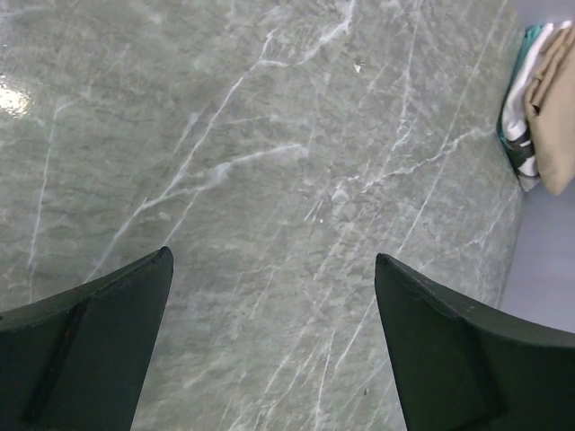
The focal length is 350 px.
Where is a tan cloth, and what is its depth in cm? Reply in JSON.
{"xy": [550, 96], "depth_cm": 53.6}
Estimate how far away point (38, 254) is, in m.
0.203
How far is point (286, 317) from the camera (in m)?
0.336
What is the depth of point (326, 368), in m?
0.385
